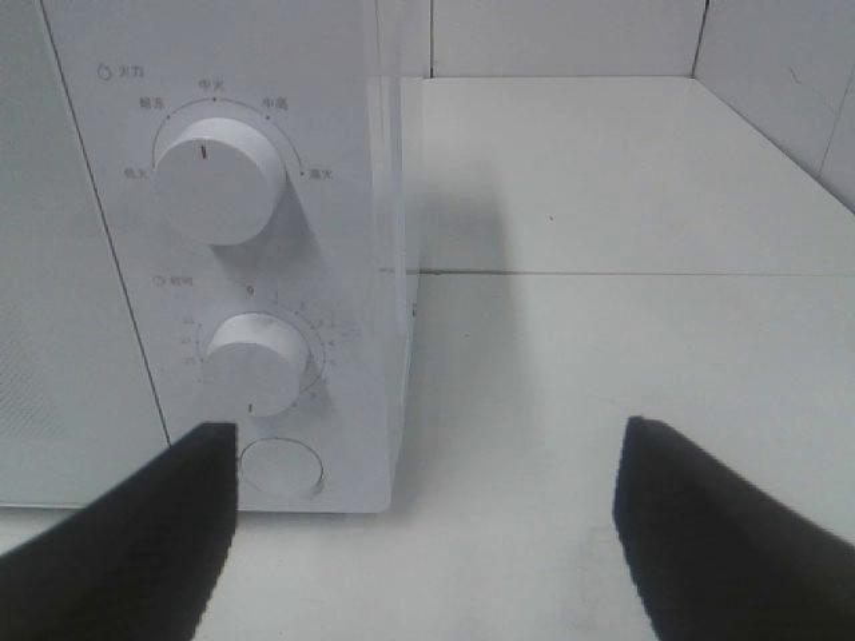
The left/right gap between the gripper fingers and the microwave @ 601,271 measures 14.6 cm to the right.
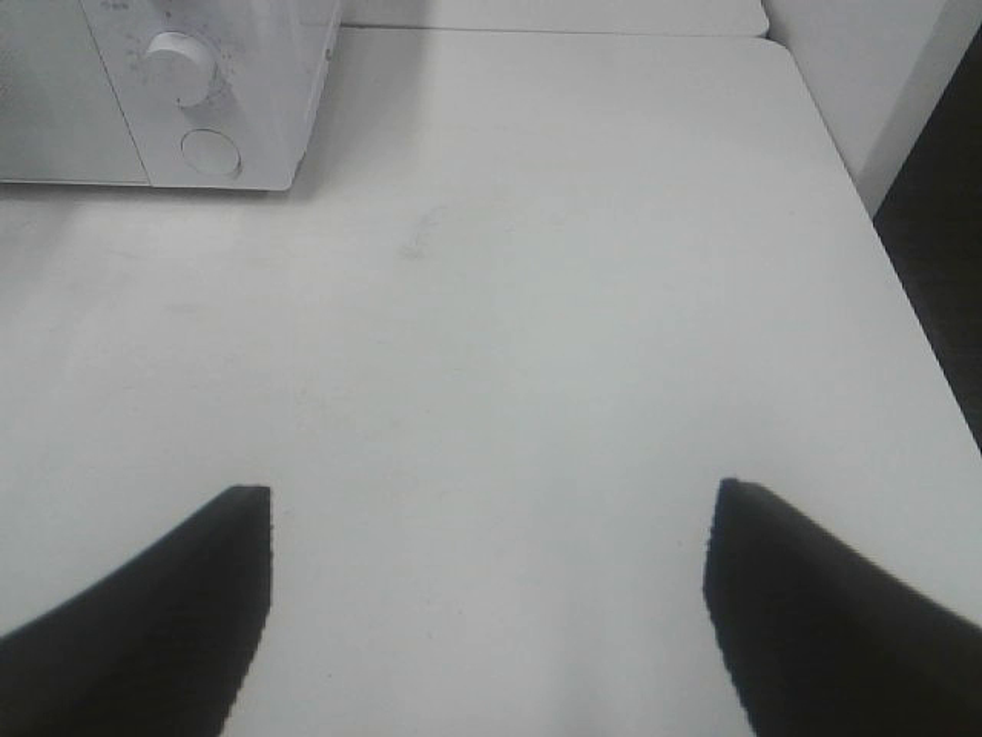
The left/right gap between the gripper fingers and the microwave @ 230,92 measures 14.6 cm to the left.
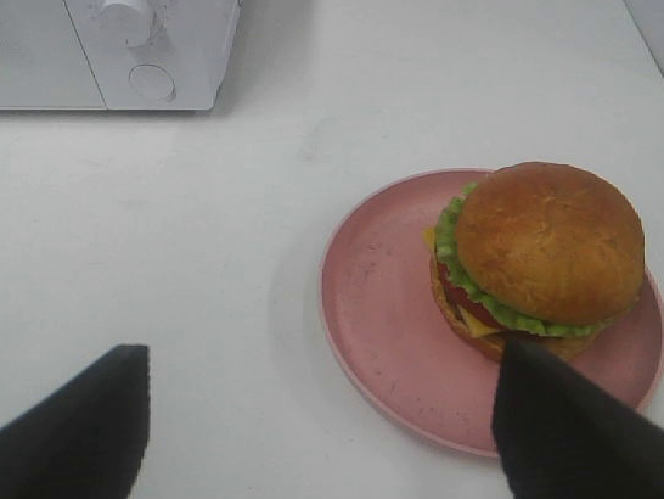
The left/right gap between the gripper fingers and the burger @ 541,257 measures 11.5 cm to the right.
